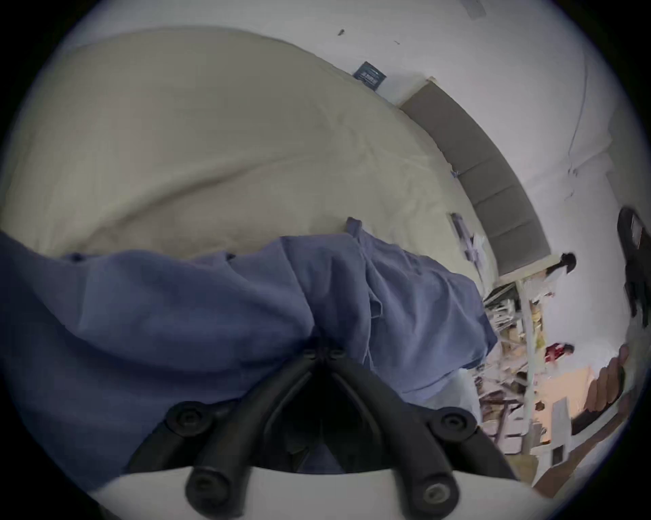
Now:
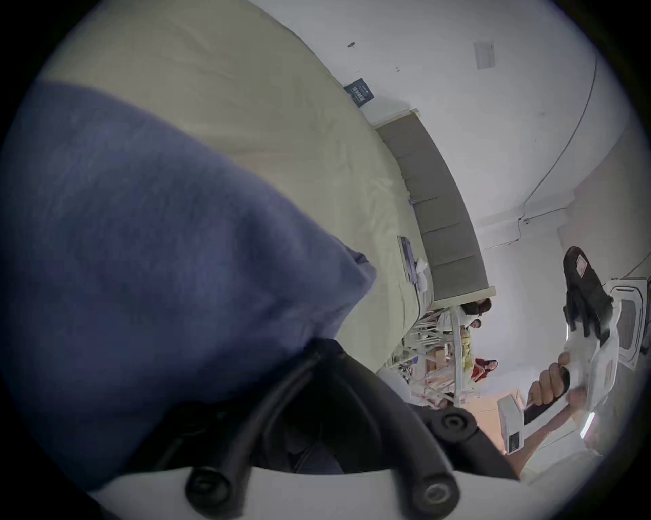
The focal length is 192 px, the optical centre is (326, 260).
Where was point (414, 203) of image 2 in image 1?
[458, 175]
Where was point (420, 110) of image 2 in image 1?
[436, 77]
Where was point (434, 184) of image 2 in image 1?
[473, 150]
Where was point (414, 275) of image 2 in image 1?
[472, 252]
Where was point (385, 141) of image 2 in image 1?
[412, 117]
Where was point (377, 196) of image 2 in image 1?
[413, 176]
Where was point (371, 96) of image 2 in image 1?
[383, 76]
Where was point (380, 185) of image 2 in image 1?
[414, 163]
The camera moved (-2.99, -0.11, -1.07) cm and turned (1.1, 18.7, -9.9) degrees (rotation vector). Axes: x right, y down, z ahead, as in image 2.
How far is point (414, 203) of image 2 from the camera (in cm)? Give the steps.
Match in image 1: (458, 175)
Lens distortion: too large to triangulate
Depth by eye ~ 87.6 cm
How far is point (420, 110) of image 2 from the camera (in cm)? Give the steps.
Match in image 1: (436, 77)
Lens distortion: too large to triangulate
Depth by eye ~ 96.6 cm
